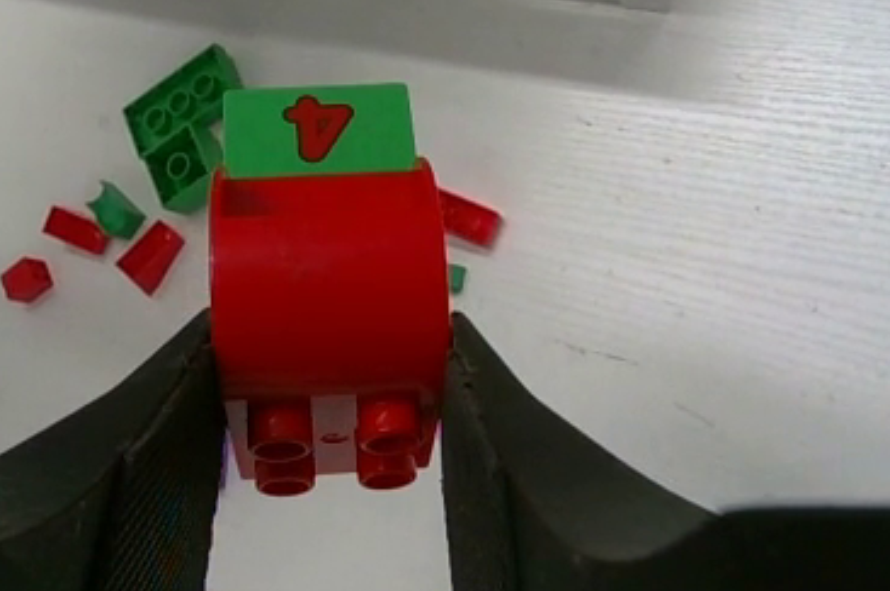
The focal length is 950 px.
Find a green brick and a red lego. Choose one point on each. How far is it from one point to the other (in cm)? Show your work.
Green brick: pixel (352, 127), depth: about 15.2 cm
Red lego: pixel (146, 260), depth: about 46.8 cm
Difference across the image: about 11.4 cm
Depth difference = 46.8 - 15.2 = 31.6 cm
Total distance = sqrt(difference across the image^2 + depth difference^2) = sqrt(11.4^2 + 31.6^2) = 33.6 cm
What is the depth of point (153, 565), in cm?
9.4
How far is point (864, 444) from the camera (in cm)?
33.2
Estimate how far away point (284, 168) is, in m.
0.145
